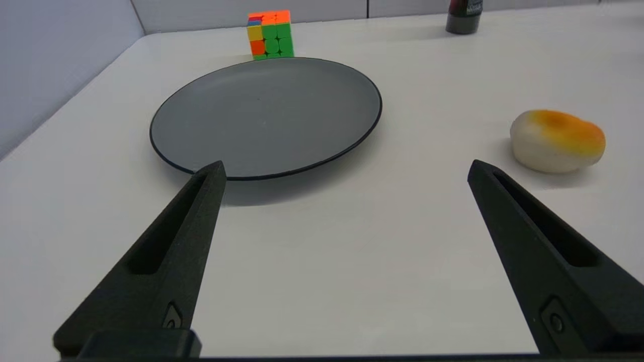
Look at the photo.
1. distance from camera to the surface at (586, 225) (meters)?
0.219 meters
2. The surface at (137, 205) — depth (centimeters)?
25.9 centimeters
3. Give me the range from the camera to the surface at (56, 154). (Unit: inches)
12.6 inches
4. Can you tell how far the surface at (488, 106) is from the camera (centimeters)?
33.8 centimeters
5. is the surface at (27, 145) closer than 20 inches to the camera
Yep
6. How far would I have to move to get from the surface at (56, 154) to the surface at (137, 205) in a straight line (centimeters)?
14.0 centimeters
